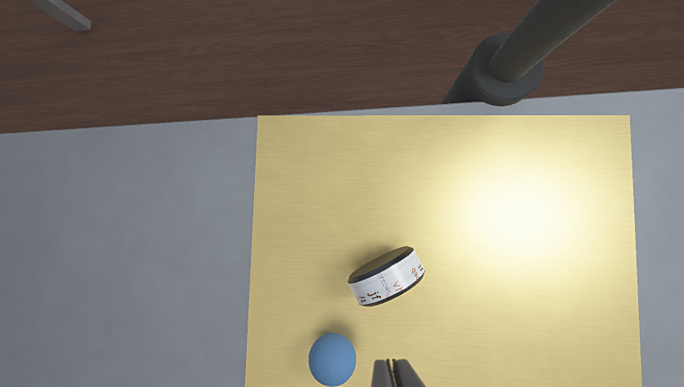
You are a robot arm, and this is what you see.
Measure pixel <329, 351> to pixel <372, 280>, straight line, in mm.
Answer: 103 mm.
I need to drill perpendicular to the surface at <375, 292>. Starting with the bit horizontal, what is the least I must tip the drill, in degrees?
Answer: 67°.
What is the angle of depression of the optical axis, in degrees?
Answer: 84°.
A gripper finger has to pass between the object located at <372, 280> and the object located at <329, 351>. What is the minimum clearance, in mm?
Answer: 49 mm.
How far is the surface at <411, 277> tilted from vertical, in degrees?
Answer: 55°.
